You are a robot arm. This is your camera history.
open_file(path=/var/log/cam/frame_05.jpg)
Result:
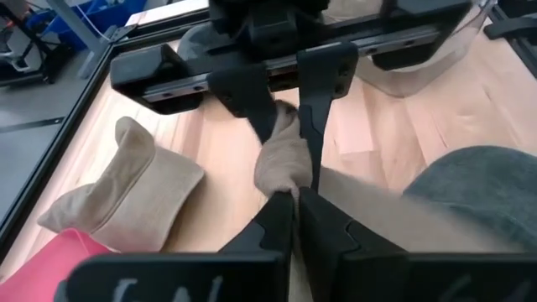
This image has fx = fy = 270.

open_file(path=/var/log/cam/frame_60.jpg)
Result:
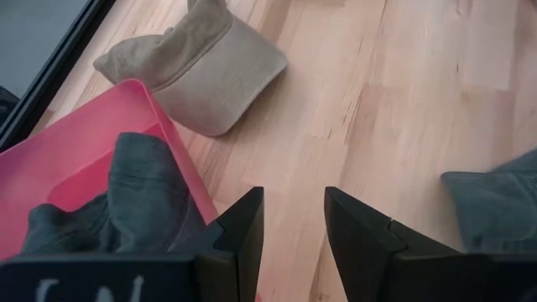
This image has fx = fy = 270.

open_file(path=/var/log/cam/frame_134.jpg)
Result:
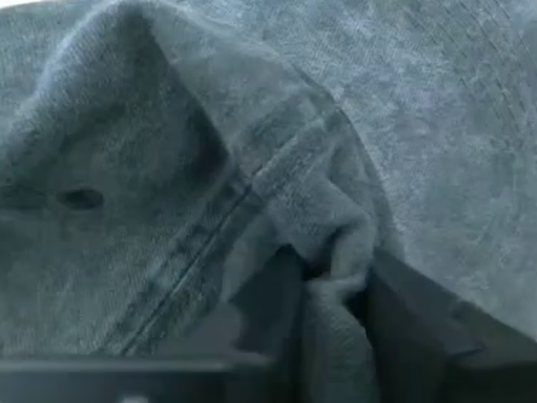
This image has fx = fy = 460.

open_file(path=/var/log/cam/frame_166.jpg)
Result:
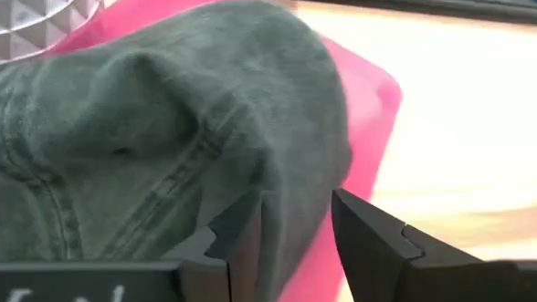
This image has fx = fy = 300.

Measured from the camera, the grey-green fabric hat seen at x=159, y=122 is 5.5 in away.
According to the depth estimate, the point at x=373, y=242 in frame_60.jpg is 2.5 in from the camera.
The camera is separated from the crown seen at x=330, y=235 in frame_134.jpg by 3.8 in.
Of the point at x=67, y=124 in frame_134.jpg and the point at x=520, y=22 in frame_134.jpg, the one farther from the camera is the point at x=520, y=22 in frame_134.jpg.
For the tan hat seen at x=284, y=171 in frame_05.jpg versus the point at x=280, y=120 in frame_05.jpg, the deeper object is the point at x=280, y=120 in frame_05.jpg.
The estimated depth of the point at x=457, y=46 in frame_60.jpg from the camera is 11.4 in.
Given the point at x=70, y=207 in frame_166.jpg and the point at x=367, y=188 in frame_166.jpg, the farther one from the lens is the point at x=367, y=188 in frame_166.jpg.
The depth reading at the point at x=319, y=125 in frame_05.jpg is 5.7 in.
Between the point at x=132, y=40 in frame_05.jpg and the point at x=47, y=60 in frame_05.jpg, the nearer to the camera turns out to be the point at x=132, y=40 in frame_05.jpg.
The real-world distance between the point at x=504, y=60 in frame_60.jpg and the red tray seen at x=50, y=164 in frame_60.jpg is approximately 19.4 in.
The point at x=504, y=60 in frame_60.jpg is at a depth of 10.9 in.
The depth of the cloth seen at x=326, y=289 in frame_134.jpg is 3.6 in.
